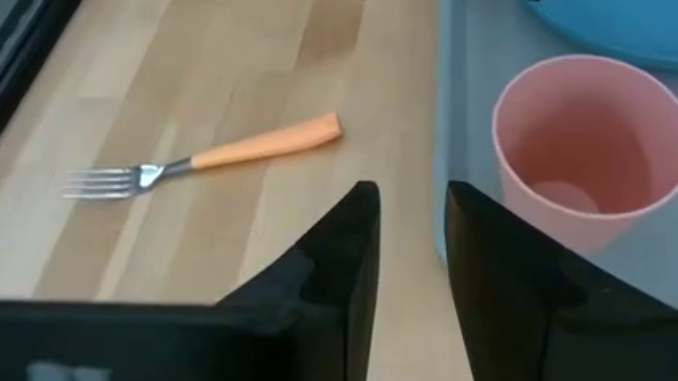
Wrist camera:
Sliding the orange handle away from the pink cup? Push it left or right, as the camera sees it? left
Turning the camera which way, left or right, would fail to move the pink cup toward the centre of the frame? left
